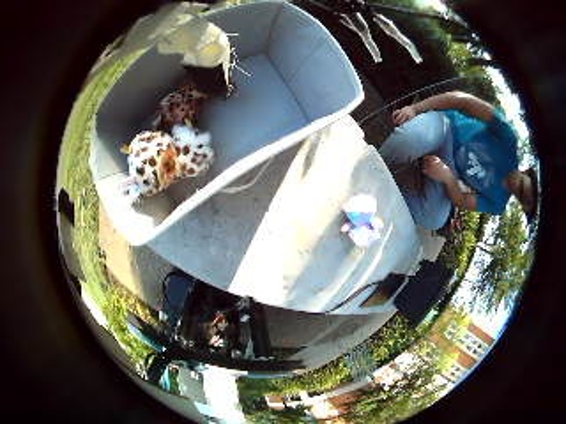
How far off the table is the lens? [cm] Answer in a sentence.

It's 27.8 centimeters up.

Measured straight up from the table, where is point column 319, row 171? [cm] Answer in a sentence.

Its height is 0.0 centimeters.

